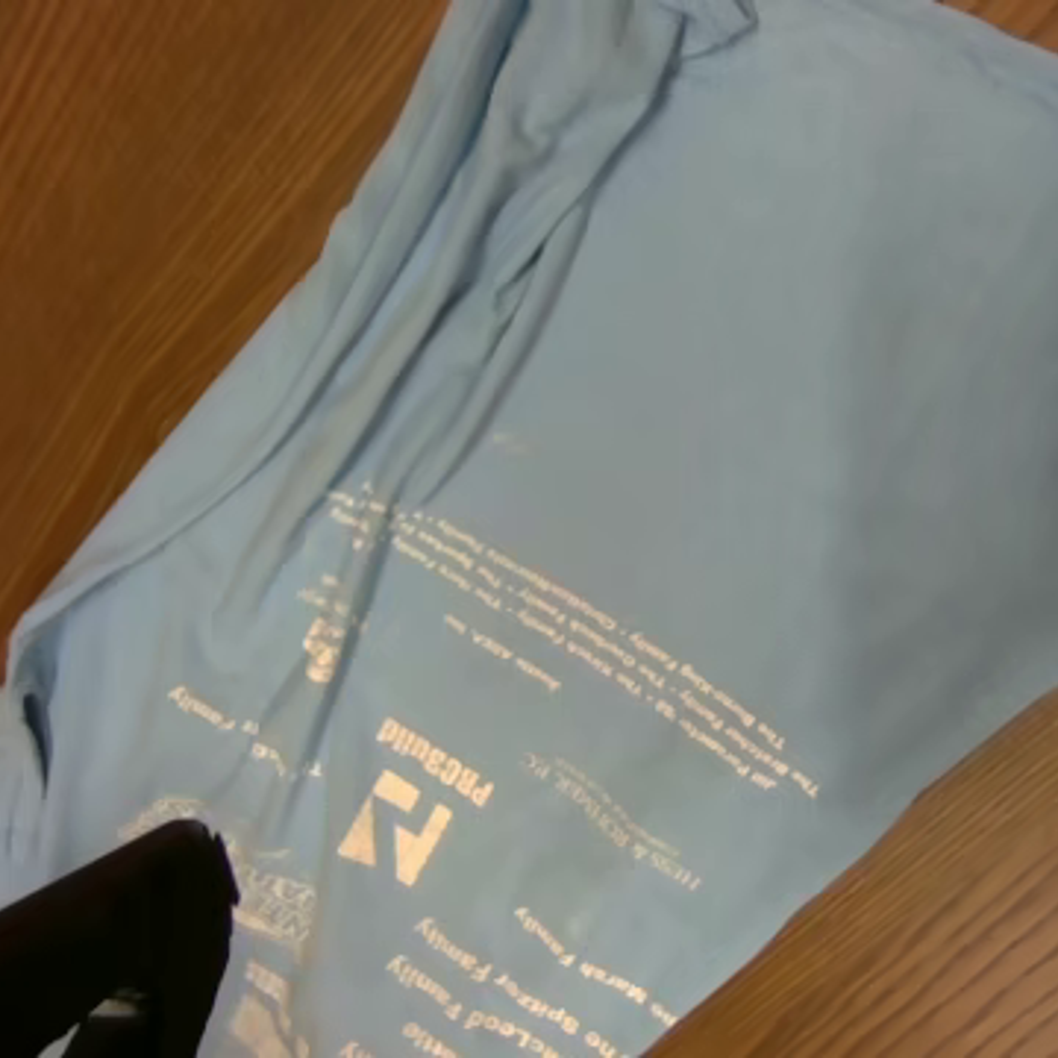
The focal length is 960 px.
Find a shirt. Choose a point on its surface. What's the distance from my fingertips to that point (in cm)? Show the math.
Where the fingertips would meet: pixel (671, 875), depth ≈ 9.5 cm
Shirt: pixel (768, 442), depth ≈ 34.8 cm
Forward = object depth - fingertip depth = 34.8 - 9.5 = 25.3 cm
Right of the fingertips ≈ 3.5 cm
Down from the fingertips ≈ -6.5 cm
Total distance = √(forward² + right² + down²) = √(25.3² + 3.5² + (-6.5)²) = 26.4 cm
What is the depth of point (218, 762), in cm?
43.5
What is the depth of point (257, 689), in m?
0.424
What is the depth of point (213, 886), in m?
0.092
